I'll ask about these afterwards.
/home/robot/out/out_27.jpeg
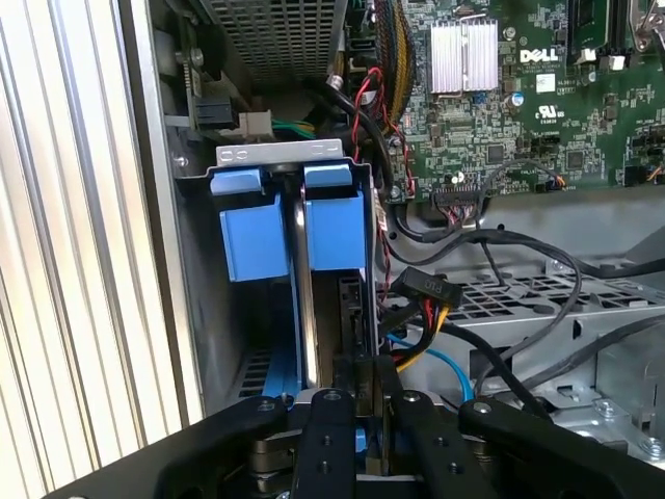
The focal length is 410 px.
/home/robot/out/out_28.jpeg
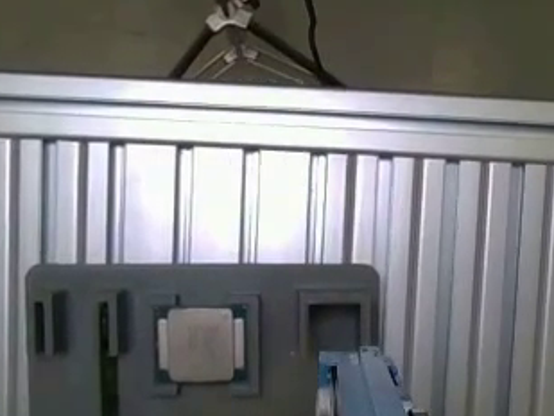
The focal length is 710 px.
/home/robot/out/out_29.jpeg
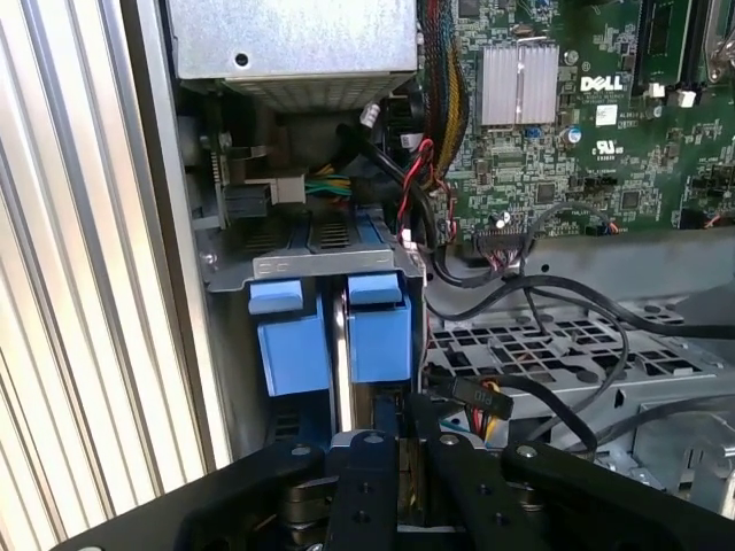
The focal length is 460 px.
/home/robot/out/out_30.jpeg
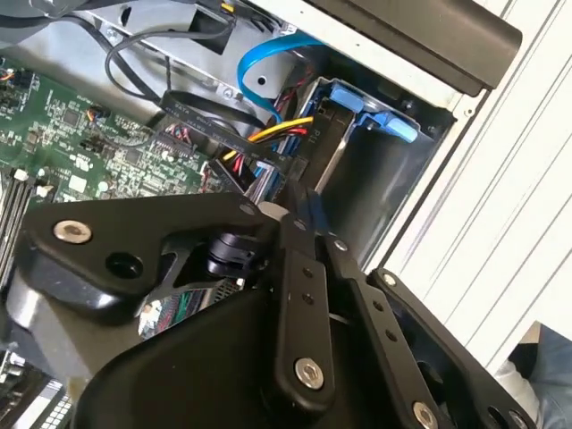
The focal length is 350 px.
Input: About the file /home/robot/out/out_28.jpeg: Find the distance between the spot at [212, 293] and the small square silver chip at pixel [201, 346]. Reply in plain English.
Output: ~0.03 m
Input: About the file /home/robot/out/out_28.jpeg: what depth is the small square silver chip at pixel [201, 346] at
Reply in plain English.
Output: Around 0.40 m.
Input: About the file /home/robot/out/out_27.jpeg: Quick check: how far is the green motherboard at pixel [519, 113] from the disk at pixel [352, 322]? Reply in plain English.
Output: About 0.21 m apart.
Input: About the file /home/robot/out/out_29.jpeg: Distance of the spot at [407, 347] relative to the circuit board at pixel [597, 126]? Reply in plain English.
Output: Roughly 0.21 m.
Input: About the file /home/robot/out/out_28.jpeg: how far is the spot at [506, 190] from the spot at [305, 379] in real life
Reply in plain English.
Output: roughly 0.16 m
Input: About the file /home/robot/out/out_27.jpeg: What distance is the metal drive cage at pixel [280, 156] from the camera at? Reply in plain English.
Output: Roughly 0.14 m from the viewpoint.
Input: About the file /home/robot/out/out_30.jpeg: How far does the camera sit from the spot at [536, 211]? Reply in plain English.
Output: The depth is 0.37 m.
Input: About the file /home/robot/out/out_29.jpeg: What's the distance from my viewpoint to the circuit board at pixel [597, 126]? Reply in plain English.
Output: Somewhere near 0.28 m.
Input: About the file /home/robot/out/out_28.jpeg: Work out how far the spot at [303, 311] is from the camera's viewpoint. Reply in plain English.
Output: It's 0.39 m away.
